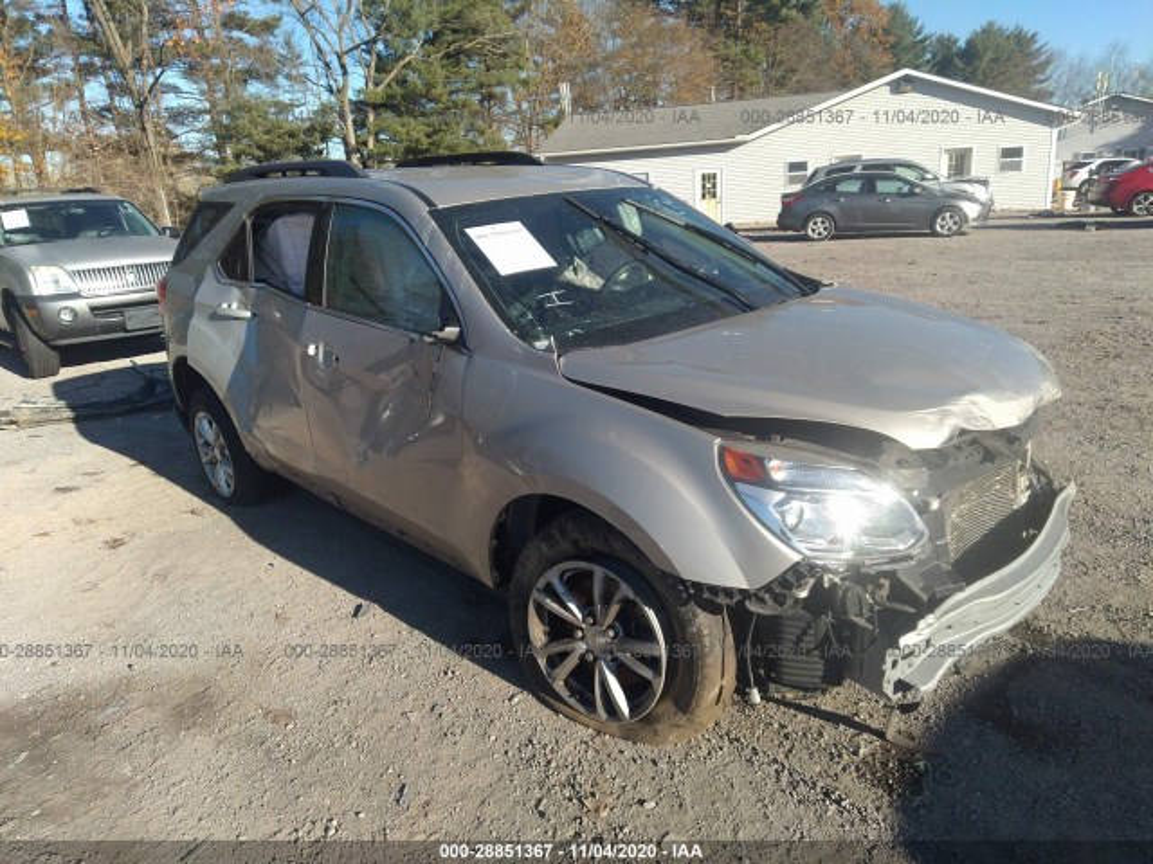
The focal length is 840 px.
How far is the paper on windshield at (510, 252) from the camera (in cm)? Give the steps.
Opposite edges: (464, 230), (556, 265)
Actual size ≈ 38.7 cm
Size in pixels = sqrt((556 - 464)^2 + (265 - 230)^2) = 98 px
Depth = focal length * actual size / size in pixels = 840 * 38.7 / 98 = 331.7 cm
